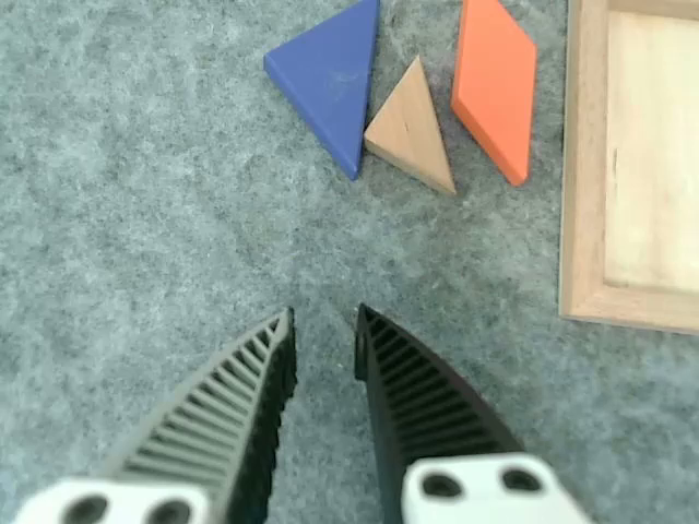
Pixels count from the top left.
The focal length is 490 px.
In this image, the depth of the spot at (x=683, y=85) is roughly 16.9 cm.
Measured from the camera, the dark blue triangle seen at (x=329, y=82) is 15.7 cm away.
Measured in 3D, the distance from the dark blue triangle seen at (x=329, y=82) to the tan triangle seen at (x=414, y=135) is 3.2 cm.
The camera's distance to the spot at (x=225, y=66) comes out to 16.8 cm.
